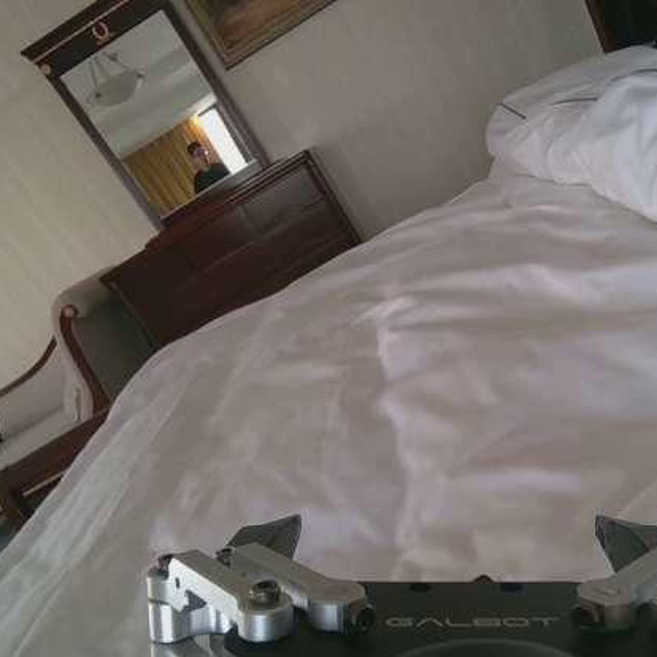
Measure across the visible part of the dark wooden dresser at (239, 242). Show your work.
Physical size ~ 113.3 cm
Endpoints: (129, 308), (329, 189)
Size in pixels = sqrt((329 - 129)**2 + (308 - 189)**2) = 233 px
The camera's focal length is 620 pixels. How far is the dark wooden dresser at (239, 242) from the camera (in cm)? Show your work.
Distance = focal length * physical size / size in pixels = 620 * 113.3 / 233 = 301.5 cm
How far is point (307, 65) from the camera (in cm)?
310.5
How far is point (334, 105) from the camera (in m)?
3.190
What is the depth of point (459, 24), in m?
3.102
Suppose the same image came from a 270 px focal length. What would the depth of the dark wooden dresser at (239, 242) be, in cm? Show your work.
Distance = focal length * physical size / size in pixels = 270 * 113.3 / 233 = 131.3 cm
